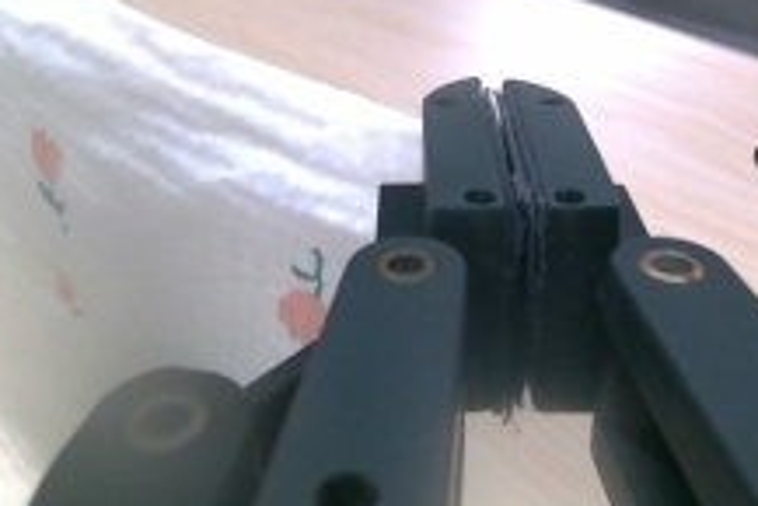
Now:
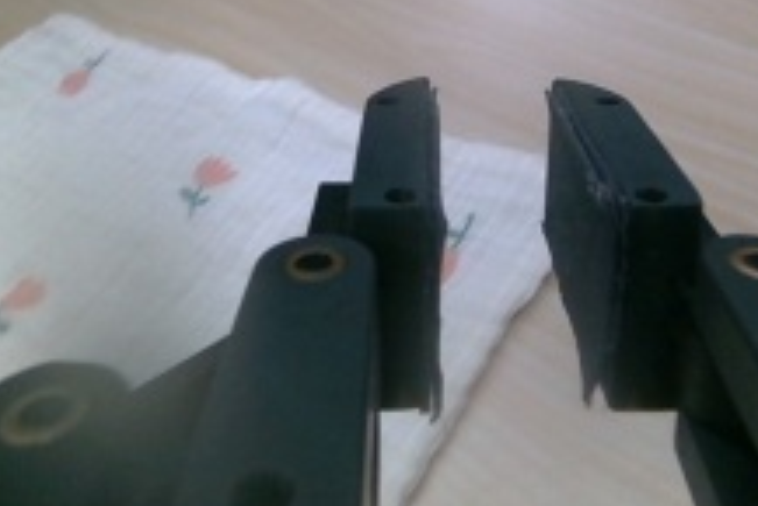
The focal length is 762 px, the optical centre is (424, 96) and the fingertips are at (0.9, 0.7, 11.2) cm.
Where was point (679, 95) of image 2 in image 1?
[678, 204]
